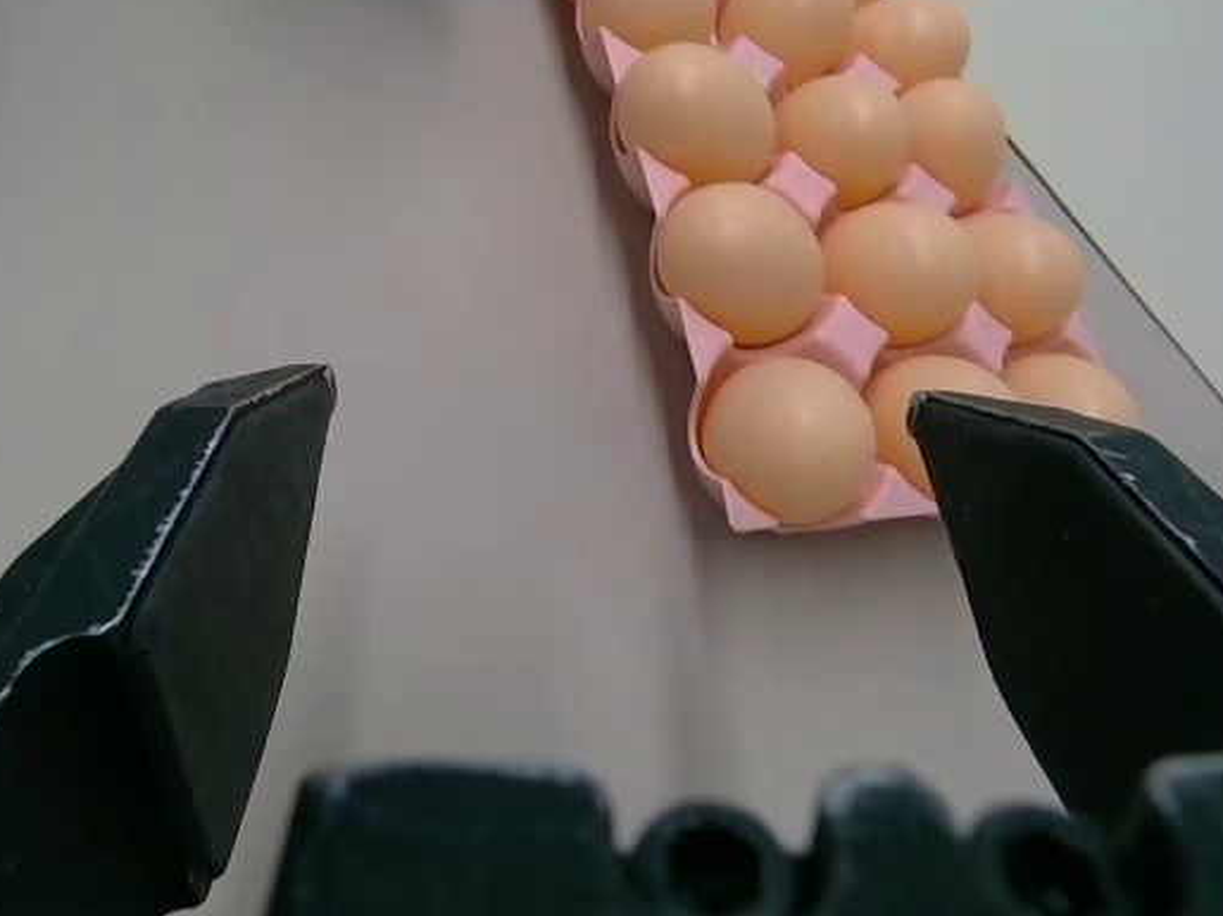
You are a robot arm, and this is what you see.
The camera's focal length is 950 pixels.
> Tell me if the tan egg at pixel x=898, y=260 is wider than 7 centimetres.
no
